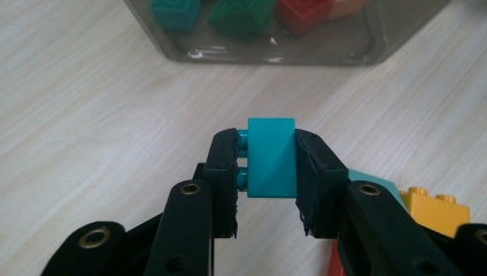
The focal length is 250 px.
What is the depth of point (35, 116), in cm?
19.4
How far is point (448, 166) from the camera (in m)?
0.176
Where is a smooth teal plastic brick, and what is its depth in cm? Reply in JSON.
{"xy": [176, 13], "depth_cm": 15.3}
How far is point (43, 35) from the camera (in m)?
0.220
